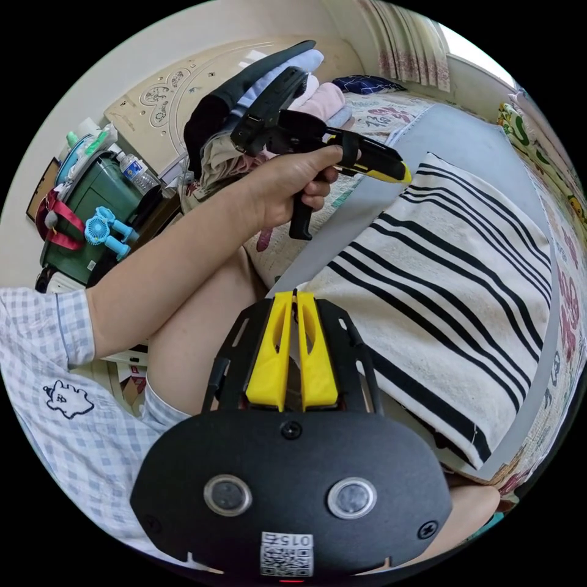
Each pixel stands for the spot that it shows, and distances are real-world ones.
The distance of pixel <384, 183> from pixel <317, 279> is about 36.4 centimeters.
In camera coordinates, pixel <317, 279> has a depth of 32.5 centimeters.
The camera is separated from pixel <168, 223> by 74.2 centimeters.
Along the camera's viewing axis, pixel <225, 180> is 61.5 centimeters out.
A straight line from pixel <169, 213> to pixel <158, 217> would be 6.5 centimeters long.
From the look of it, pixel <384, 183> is 38.5 centimeters from the camera.
